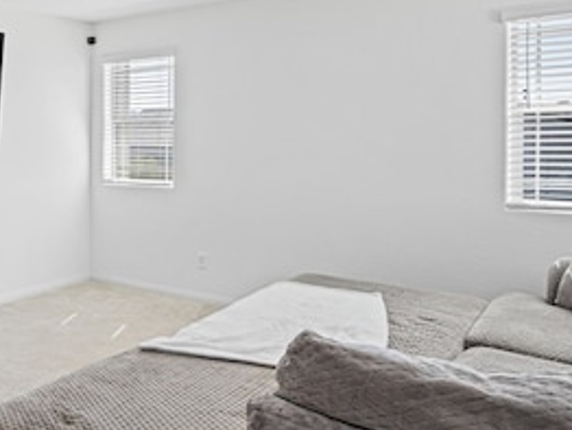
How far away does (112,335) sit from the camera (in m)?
4.21

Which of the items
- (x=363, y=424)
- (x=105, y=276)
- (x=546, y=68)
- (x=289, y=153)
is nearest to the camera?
(x=363, y=424)

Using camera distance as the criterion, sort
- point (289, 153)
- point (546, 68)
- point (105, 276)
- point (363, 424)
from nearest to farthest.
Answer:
1. point (363, 424)
2. point (546, 68)
3. point (289, 153)
4. point (105, 276)

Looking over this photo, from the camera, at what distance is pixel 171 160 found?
5250mm

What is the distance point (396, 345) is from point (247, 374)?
705 millimetres

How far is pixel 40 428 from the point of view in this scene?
5.88 feet

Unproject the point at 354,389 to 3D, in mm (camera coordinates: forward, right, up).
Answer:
(1312, 111, -323)

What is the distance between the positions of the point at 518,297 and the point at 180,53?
3003 millimetres

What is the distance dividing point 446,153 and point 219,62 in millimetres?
1791

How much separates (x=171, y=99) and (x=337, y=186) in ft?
5.15

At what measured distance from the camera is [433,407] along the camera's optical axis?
1.27 metres

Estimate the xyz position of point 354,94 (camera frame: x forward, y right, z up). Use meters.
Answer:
(4.51, 0.43, 0.84)

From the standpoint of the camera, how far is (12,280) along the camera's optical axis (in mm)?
4880

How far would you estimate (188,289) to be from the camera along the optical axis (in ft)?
17.4

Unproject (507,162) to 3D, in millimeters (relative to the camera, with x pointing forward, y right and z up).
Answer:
(4174, 1241, 341)

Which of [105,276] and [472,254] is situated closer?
[472,254]

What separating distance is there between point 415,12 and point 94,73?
9.22ft

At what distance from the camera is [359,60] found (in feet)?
14.6

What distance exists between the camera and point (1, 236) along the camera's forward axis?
4.73 meters

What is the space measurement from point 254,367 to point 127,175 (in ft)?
11.5

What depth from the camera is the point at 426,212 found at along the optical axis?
14.5 ft

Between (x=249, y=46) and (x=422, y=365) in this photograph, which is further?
(x=249, y=46)

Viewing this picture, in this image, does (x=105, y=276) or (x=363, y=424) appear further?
(x=105, y=276)
